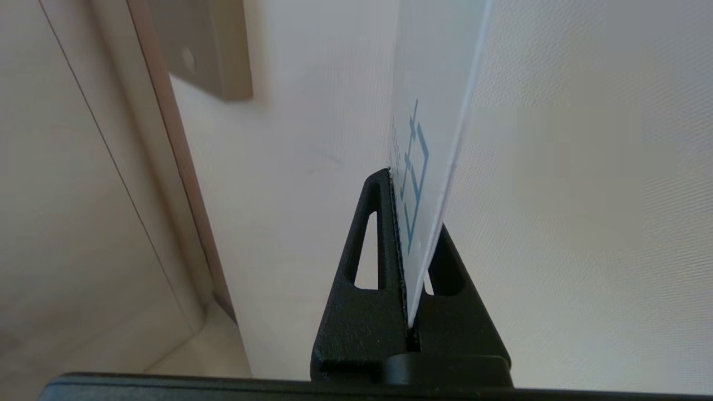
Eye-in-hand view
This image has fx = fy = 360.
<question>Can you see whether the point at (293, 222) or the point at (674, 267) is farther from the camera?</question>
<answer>Probably the point at (293, 222).</answer>
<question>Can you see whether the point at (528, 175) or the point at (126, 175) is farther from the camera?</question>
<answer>Probably the point at (126, 175).</answer>
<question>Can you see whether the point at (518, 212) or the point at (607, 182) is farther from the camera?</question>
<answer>Probably the point at (518, 212).</answer>
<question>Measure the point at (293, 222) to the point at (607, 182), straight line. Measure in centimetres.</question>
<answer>I get 19.9 centimeters.</answer>
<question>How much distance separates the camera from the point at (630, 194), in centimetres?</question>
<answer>Maybe 11.8 centimeters.</answer>
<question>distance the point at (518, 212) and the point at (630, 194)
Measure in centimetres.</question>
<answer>About 3.9 centimeters apart.</answer>
